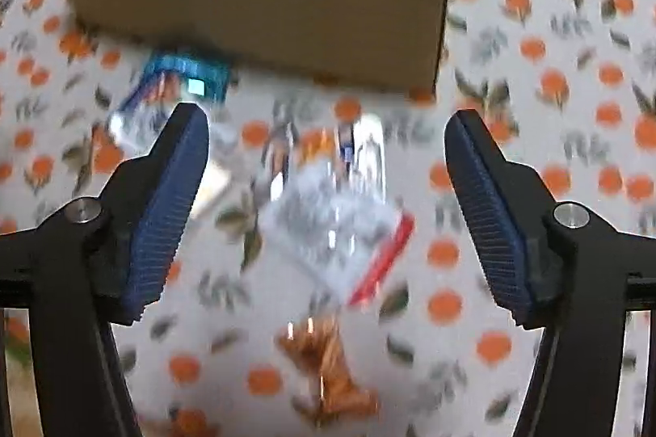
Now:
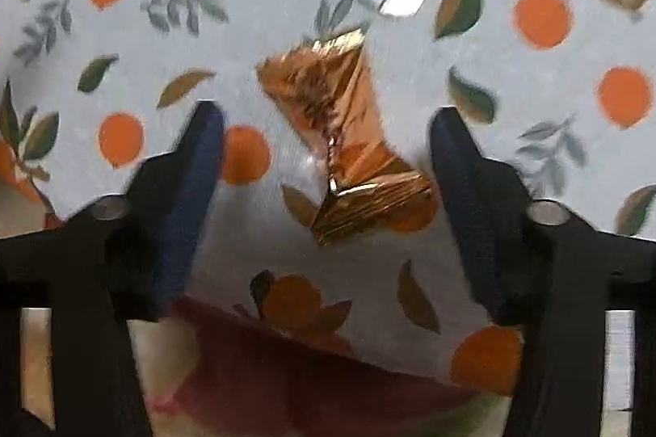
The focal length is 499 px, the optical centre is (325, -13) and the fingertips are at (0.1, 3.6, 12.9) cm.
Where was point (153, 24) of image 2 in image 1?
[201, 300]
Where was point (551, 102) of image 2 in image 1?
[447, 353]
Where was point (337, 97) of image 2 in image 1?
[323, 352]
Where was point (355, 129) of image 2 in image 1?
[334, 370]
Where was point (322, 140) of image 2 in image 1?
[315, 375]
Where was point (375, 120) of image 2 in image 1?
[344, 365]
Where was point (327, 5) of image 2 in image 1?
[315, 299]
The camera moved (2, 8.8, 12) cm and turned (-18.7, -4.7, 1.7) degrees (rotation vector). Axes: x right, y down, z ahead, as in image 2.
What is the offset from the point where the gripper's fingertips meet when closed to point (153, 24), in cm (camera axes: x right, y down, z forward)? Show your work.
Same point in image 1: (201, 300)
Lens distortion: too large to triangulate
Depth by eye ≈ 18.8 cm
Right of the camera ≈ -6.8 cm
Down from the camera ≈ 1.5 cm
Offset = (right, down, depth) - fingertips = (-6.8, 1.5, 18.8) - (0.1, 3.6, 12.9) = (-6.9, -2.1, 5.9) cm
If I closed now, would that point be between the fingertips? no
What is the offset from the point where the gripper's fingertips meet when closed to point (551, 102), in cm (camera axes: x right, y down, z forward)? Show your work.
Same point in image 1: (447, 353)
Lens distortion: too large to triangulate
Depth by eye ≈ 14.8 cm
Right of the camera ≈ 7.4 cm
Down from the camera ≈ 3.8 cm
Offset = (right, down, depth) - fingertips = (7.4, 3.8, 14.8) - (0.1, 3.6, 12.9) = (7.3, 0.2, 1.9) cm
If I closed now, would that point be between the fingertips? no
